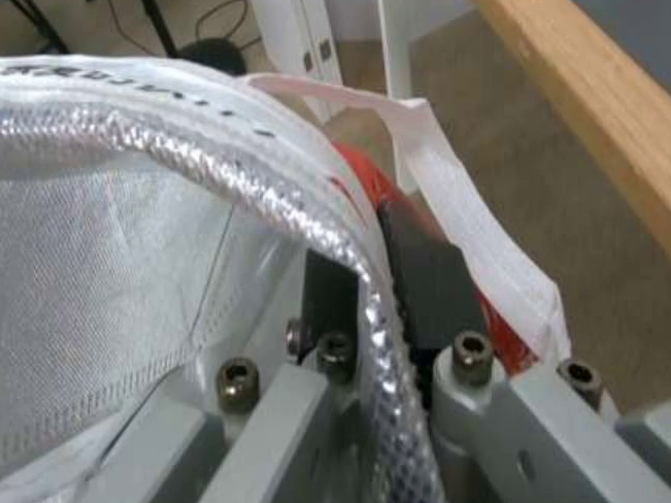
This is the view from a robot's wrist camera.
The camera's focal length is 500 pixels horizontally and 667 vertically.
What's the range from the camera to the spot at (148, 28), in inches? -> 77 inches
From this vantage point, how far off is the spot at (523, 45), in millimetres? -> 301 millimetres
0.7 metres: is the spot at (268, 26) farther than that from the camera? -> Yes
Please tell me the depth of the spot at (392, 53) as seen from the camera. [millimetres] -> 990 millimetres
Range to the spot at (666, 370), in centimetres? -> 87 centimetres
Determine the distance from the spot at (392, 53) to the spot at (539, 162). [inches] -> 17 inches
